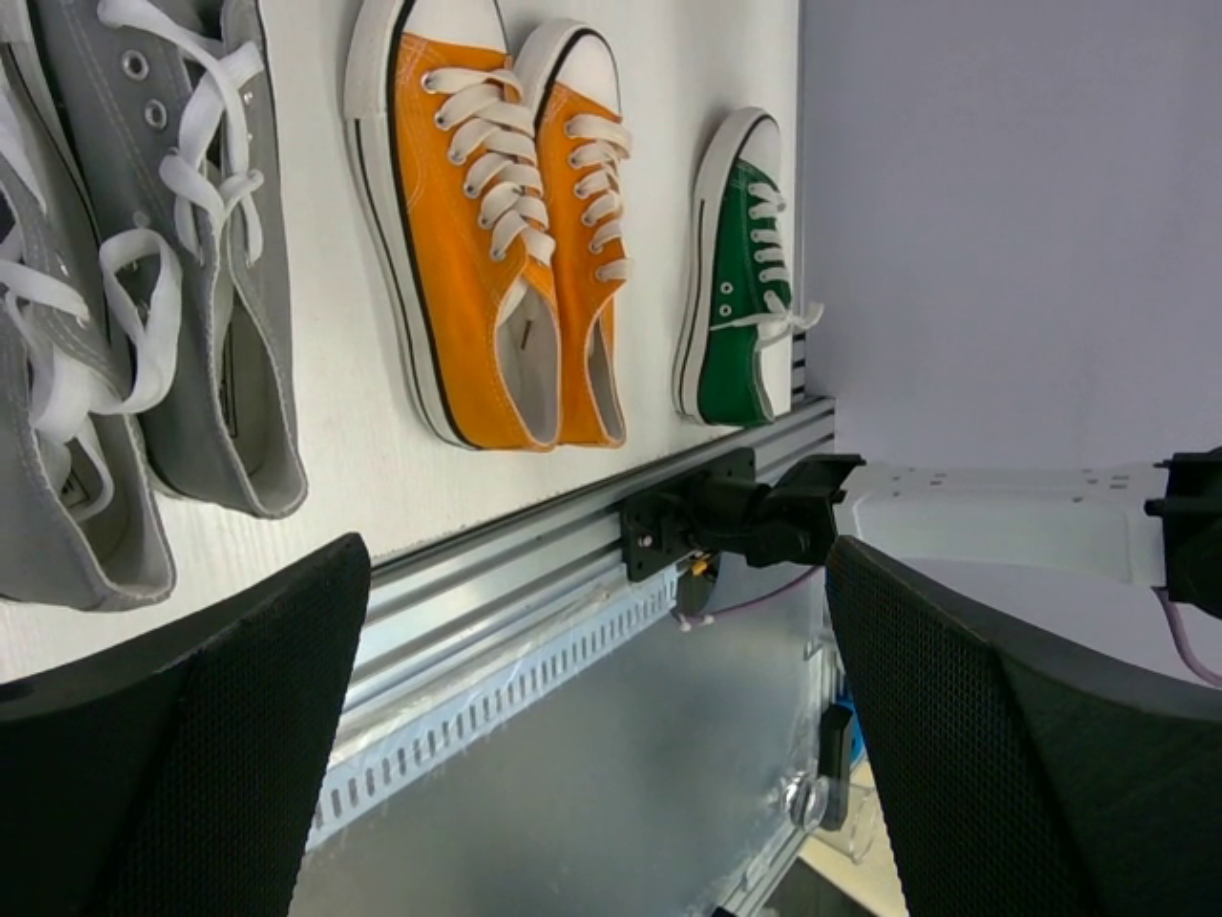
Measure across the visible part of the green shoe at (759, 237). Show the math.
True size ~ 25.1 cm
Edges: (737, 425), (773, 121)
Size in pixels = sqrt((773 - 737)**2 + (425 - 121)**2) = 306 px
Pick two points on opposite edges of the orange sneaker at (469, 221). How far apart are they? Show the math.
True size ~ 8.7 cm
Edges: (375, 238), (544, 209)
Size in pixels = sqrt((544 - 375)**2 + (238 - 209)**2) = 171 px
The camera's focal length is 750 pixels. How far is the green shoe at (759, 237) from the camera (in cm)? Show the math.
Depth = focal length * true size / size in pixels = 750 * 25.1 / 306 = 61.5 cm
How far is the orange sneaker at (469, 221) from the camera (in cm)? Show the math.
Depth = focal length * true size / size in pixels = 750 * 8.7 / 171 = 38.2 cm
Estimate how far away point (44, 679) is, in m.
0.080
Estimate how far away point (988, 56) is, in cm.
70.4
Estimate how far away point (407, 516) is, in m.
0.421
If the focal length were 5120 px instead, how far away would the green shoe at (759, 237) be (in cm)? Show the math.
Depth = focal length * true size / size in pixels = 5120 * 25.1 / 306 = 420.0 cm
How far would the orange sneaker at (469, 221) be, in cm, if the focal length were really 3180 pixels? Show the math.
Depth = focal length * true size / size in pixels = 3180 * 8.7 / 171 = 161.8 cm
